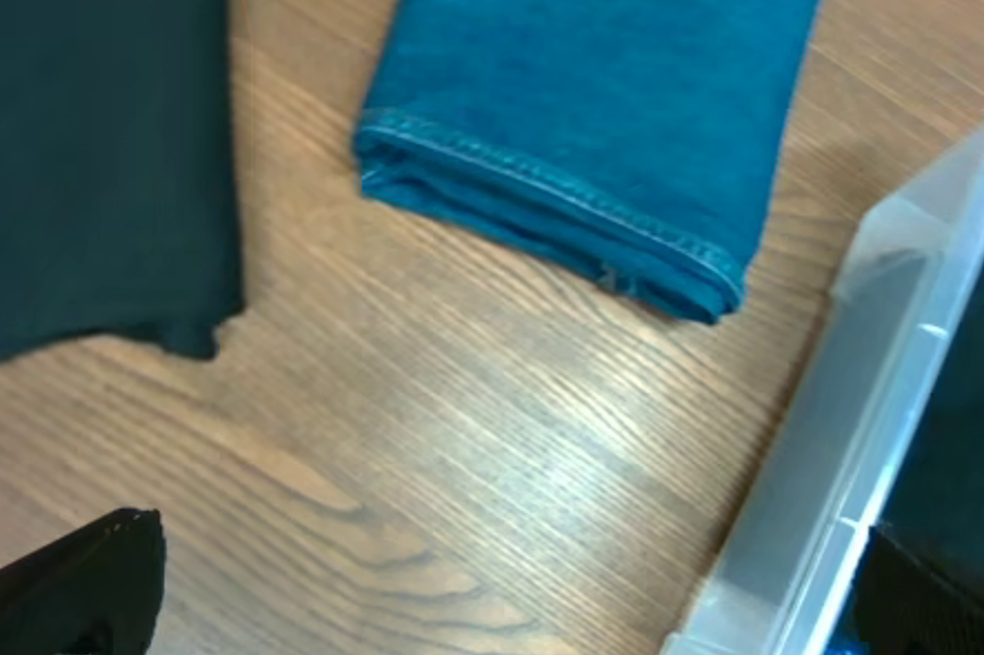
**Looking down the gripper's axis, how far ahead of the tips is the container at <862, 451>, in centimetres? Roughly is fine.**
14

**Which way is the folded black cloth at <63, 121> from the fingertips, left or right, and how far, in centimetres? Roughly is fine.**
left by 21

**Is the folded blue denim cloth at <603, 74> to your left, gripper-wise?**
No

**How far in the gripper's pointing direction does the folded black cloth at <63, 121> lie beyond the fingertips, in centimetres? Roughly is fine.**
26

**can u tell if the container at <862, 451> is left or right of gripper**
right

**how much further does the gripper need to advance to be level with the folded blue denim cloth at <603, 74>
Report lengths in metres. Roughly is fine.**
0.30

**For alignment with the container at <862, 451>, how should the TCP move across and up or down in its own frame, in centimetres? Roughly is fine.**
right by 13 and down by 9

